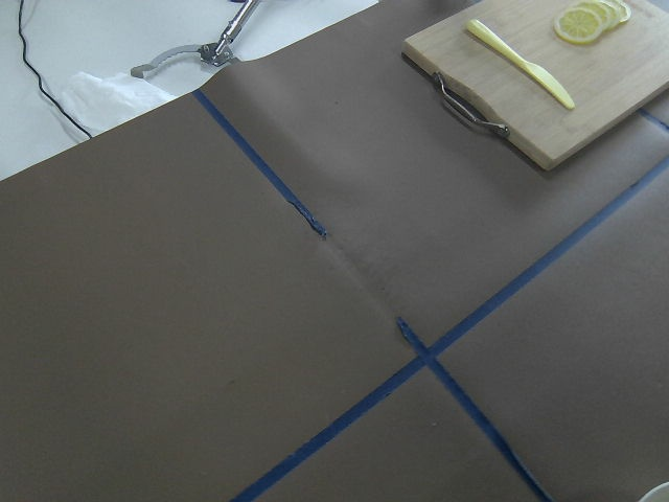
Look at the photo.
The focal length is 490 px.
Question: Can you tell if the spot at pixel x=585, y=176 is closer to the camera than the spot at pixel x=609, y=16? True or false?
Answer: true

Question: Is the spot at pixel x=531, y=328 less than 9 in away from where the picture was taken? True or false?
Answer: false

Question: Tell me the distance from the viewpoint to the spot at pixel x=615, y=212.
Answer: Roughly 19.7 in from the viewpoint.

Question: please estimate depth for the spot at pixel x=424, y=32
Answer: It's 23.8 in away.

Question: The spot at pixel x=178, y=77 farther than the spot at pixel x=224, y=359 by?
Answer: Around 13.7 in deeper.

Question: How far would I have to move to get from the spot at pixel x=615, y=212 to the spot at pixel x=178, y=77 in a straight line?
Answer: Roughly 25.0 in in a straight line.

